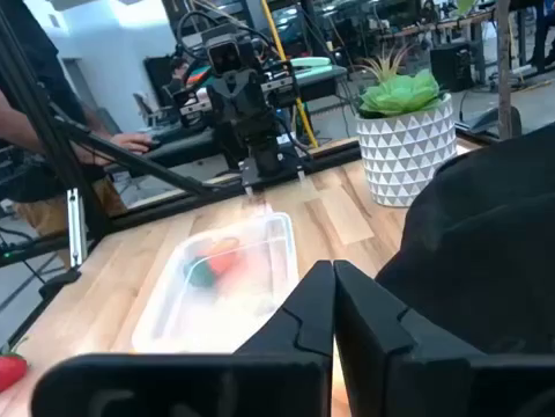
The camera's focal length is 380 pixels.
In terms of depth, which comes first from the camera: the spot at (128, 85) or the spot at (337, 228)?
1: the spot at (128, 85)
2: the spot at (337, 228)

2

In this picture, how far from the camera is the spot at (127, 60)?
1: 1727 mm
2: 2678 mm
3: 4153 mm
4: 6439 mm

3

Is the spot at (149, 286) more in the foreground than the spot at (413, 216)?
1: Yes
2: No

2

Which is at a greater distance from the camera, the spot at (234, 280) or the spot at (431, 352)?
1: the spot at (431, 352)
2: the spot at (234, 280)

2

